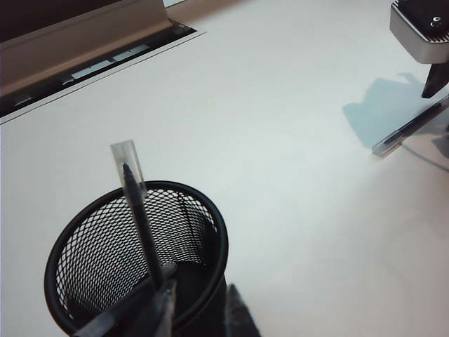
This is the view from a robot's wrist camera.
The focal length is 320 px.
left or right of the jaws: the pen container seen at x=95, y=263
left

how much further forward from the jaw tips to the pen container
2.9 inches

